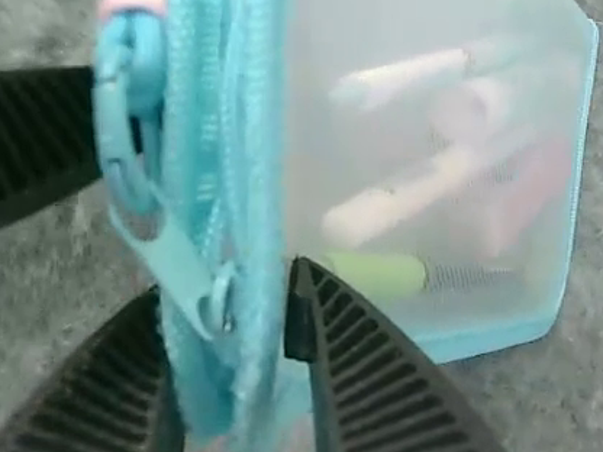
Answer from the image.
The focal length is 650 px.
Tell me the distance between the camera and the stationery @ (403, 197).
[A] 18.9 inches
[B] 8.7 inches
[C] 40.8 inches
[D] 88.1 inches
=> B
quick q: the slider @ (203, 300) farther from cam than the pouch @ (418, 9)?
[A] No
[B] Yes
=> A
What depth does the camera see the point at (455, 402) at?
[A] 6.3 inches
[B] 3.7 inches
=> B
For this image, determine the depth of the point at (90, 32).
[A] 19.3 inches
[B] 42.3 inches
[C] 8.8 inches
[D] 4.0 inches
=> C
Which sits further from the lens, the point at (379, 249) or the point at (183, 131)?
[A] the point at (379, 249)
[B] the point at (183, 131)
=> A
